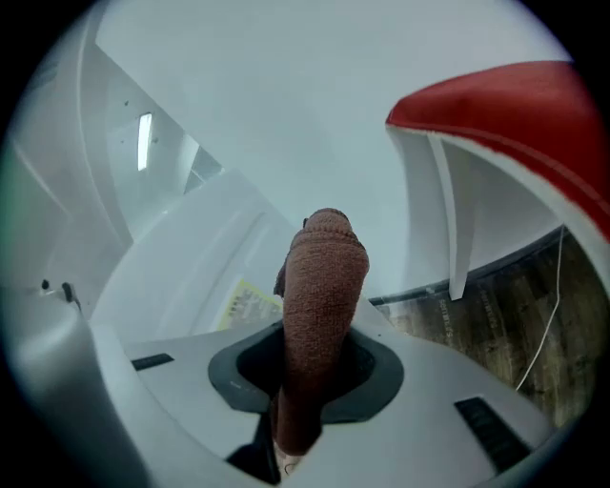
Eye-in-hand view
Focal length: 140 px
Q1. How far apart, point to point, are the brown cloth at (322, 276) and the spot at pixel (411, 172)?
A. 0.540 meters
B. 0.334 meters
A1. B. 0.334 meters

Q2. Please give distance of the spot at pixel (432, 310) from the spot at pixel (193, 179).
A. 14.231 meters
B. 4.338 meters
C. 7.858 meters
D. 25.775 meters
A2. B. 4.338 meters

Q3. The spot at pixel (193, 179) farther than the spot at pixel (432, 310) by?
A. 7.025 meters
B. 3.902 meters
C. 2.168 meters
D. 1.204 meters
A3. C. 2.168 meters

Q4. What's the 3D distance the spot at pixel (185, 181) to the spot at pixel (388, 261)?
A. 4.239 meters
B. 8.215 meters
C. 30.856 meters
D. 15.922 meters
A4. A. 4.239 meters

